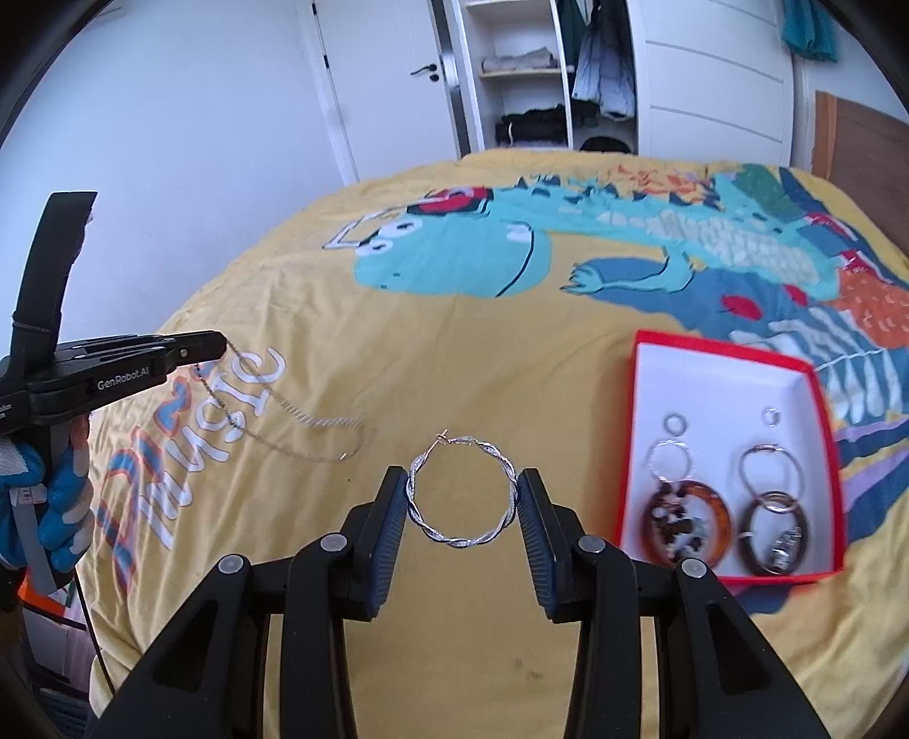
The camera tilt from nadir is 45 deg.
